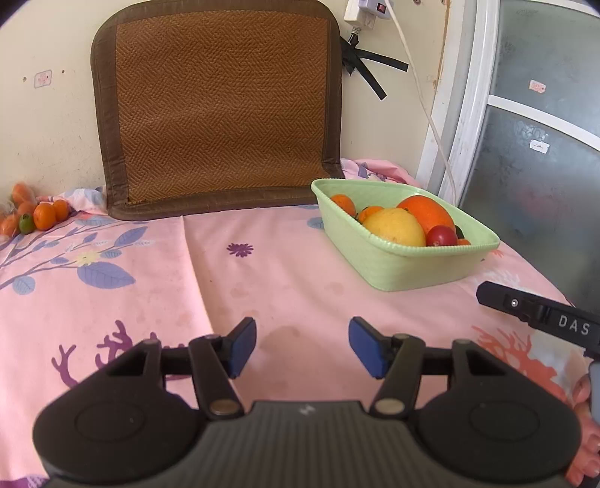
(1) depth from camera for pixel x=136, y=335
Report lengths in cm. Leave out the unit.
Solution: 15.3
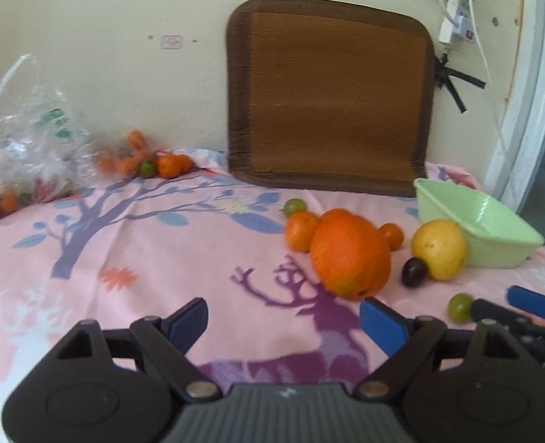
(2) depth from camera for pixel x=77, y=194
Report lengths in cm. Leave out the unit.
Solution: 33.6
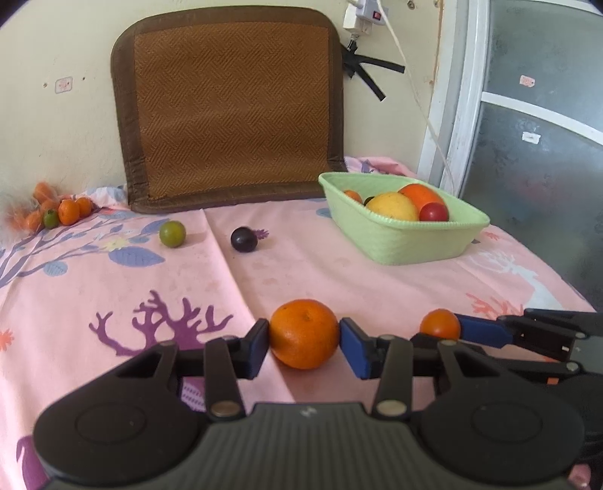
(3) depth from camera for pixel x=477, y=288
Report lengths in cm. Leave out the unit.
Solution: 24.3
